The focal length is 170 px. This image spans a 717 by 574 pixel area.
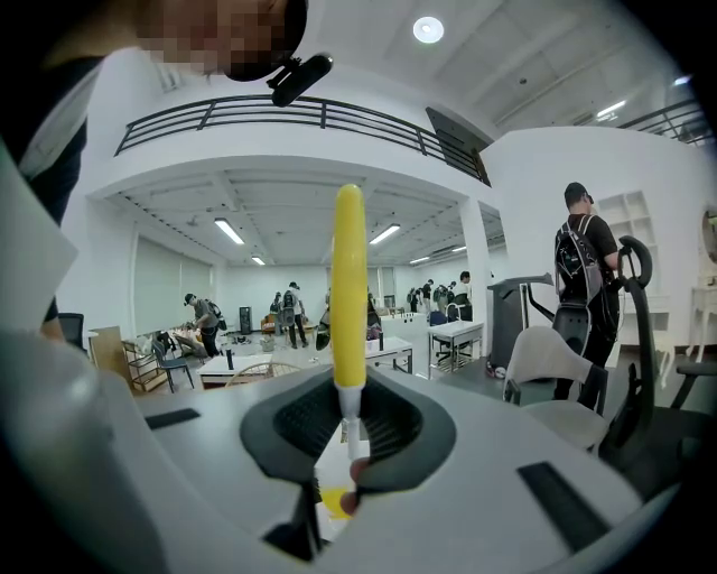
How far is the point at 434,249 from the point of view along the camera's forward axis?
5234mm

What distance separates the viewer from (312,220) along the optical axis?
3211 mm

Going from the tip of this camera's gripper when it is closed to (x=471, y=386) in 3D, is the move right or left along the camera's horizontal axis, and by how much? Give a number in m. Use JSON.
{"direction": "right", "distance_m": 1.193}

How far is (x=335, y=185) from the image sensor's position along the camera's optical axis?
7.327 feet

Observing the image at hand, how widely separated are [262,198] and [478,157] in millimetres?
4286

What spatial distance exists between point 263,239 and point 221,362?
3.40 meters

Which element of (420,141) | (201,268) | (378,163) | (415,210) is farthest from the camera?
(201,268)

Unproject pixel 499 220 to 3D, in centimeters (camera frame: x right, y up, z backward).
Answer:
(350.6, 155.2, -330.6)

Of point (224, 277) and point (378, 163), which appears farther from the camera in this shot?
point (224, 277)

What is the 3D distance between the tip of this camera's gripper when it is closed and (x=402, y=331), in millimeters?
4708

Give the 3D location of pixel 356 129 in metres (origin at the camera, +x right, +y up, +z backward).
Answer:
(-0.006, 2.078, -1.816)

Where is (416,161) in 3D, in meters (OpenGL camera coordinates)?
(0.746, 1.534, -1.807)

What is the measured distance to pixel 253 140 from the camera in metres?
1.20

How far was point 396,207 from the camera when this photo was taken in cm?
301.8

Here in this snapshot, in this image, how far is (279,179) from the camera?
6.378 feet

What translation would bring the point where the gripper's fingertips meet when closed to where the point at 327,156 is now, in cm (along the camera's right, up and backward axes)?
(-28.7, 131.4, -133.1)

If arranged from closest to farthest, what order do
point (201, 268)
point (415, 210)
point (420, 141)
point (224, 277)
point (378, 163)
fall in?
1. point (378, 163)
2. point (420, 141)
3. point (415, 210)
4. point (201, 268)
5. point (224, 277)

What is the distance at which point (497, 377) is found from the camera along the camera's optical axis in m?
1.38

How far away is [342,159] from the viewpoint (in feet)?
4.87

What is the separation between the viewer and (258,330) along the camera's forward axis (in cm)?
539.7

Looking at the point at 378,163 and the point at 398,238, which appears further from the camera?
the point at 398,238

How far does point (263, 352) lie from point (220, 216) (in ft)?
10.43

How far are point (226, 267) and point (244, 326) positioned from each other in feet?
7.28

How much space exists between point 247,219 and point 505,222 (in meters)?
4.75

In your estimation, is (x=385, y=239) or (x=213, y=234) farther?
(x=385, y=239)

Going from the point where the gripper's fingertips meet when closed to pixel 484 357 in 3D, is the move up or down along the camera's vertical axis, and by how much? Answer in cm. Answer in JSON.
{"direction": "down", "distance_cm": 102.2}

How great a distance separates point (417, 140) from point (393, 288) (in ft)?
12.91
